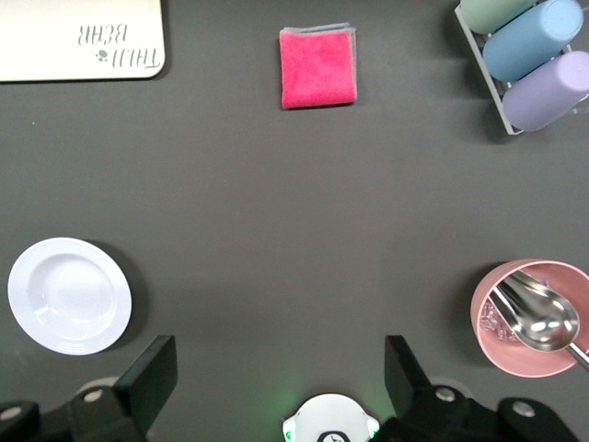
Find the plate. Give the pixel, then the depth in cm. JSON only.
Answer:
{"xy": [69, 295], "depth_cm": 65.4}

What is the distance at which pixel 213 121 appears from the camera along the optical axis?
0.598 meters

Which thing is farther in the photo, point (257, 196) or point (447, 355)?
point (447, 355)

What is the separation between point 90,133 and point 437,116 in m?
0.589

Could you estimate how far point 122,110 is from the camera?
0.600 meters

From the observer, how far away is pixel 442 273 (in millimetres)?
634

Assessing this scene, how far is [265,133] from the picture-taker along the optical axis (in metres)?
0.599

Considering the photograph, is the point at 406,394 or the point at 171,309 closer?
the point at 406,394

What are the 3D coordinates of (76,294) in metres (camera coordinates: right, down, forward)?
(-0.408, 0.133, 0.654)

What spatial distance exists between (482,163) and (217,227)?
469mm

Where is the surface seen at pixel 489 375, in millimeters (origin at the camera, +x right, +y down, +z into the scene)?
(362, 288, 666)

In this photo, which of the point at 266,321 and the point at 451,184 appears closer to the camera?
the point at 451,184

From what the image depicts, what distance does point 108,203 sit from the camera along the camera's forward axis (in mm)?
630

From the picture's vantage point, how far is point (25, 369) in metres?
0.696

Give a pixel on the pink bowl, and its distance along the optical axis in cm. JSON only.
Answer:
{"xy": [515, 354], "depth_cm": 60.4}

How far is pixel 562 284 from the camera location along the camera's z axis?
581 millimetres

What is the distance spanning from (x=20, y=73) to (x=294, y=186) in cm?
49.7

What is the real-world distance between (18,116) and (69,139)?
0.305ft

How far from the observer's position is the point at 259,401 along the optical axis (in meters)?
0.690
